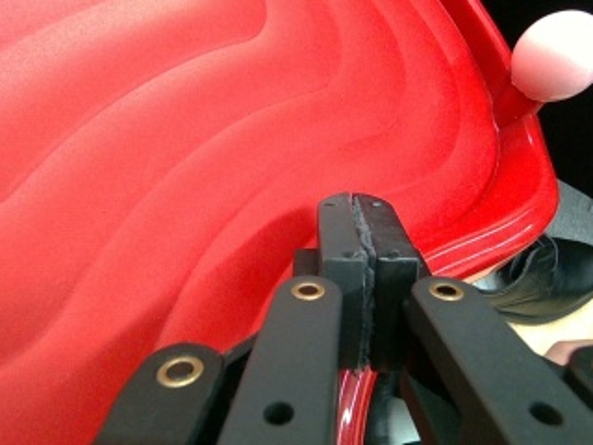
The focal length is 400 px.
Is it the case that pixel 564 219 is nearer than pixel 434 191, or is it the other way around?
pixel 434 191

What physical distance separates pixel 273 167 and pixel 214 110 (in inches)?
1.00

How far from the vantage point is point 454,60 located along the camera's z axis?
166mm

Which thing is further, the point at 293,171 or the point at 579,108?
the point at 579,108

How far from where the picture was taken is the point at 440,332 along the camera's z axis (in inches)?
2.44

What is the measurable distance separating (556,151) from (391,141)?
1.448m

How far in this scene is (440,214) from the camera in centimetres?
14.0

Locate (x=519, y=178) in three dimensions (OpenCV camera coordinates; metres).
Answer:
(0.082, -0.016, 0.143)

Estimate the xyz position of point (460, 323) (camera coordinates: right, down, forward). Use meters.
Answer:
(0.026, 0.016, 0.064)

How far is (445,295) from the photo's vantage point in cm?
7.1

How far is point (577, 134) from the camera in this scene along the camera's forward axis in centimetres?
119.9

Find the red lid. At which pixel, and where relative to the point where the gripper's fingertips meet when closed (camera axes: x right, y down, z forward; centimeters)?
(197, 186), offset (-4.3, -1.2, 0.7)

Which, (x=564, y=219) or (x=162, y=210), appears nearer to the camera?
(x=162, y=210)

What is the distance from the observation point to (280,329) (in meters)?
0.064

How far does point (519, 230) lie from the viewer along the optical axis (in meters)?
0.125

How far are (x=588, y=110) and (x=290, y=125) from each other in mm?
1310

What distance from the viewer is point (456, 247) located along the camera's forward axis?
11.0cm

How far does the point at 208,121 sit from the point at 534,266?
0.402m
